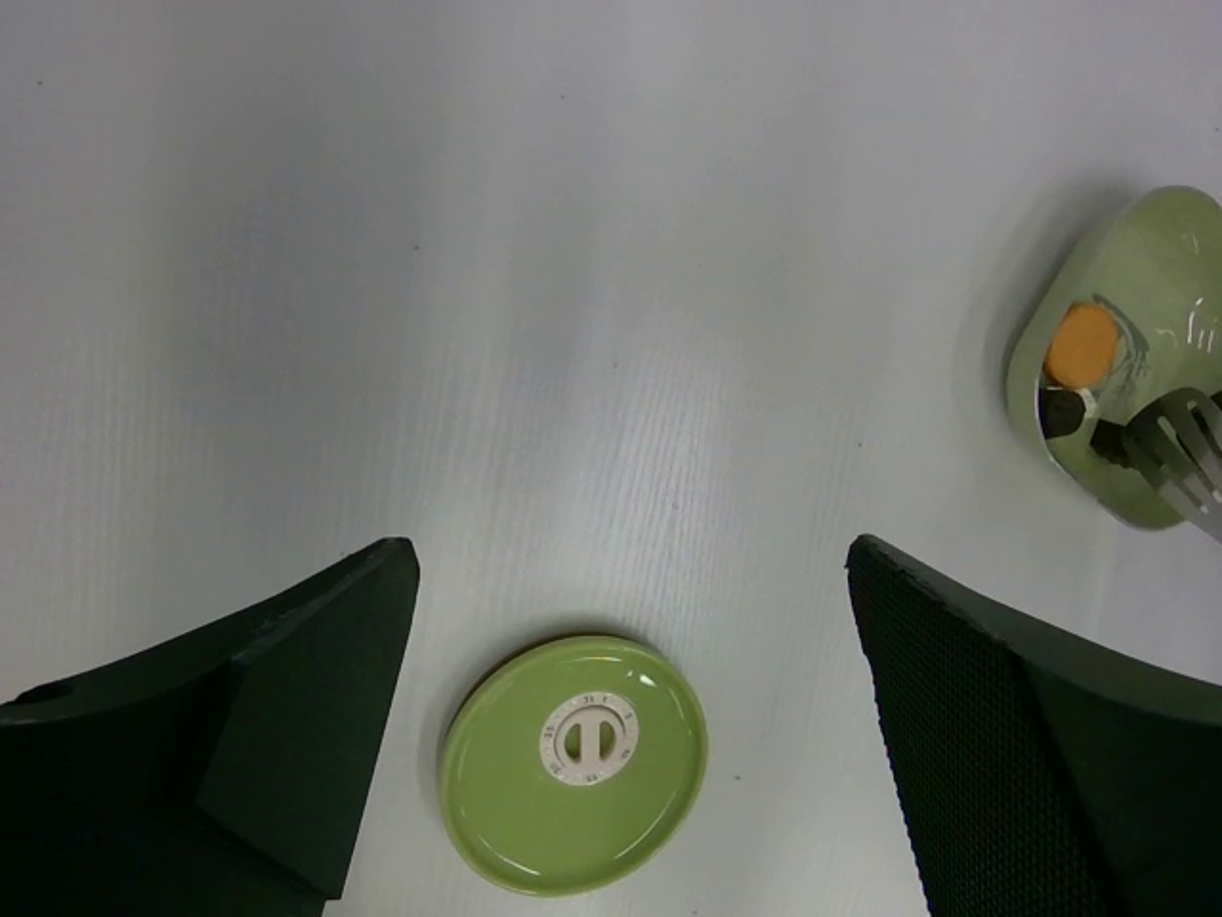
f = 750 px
object width the lid at x=575, y=755:
11.6 centimeters
farther from viewpoint the food at x=1079, y=358 vs the lid at x=575, y=755:
the food
depth to the light-green rounded-square dish at x=1148, y=262:
36.6 centimeters
